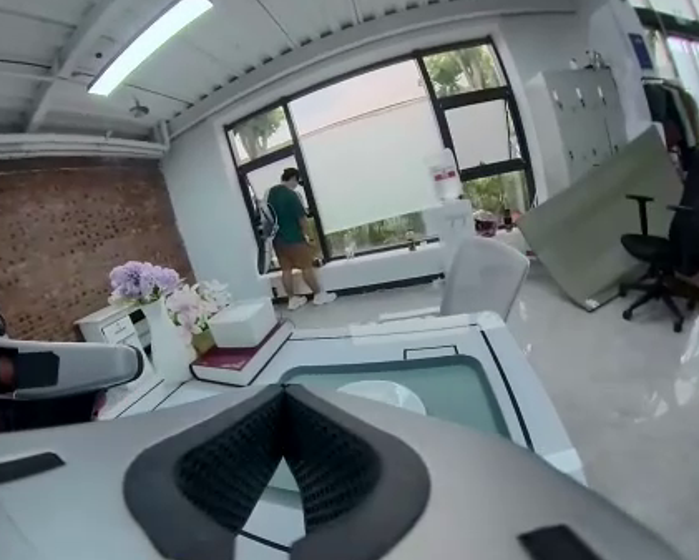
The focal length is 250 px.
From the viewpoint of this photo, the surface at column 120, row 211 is 229.2 centimetres away.
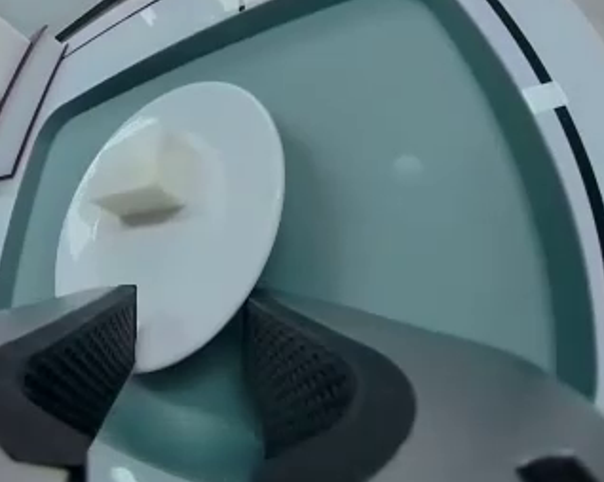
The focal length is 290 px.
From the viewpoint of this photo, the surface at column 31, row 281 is 16.8 centimetres away.
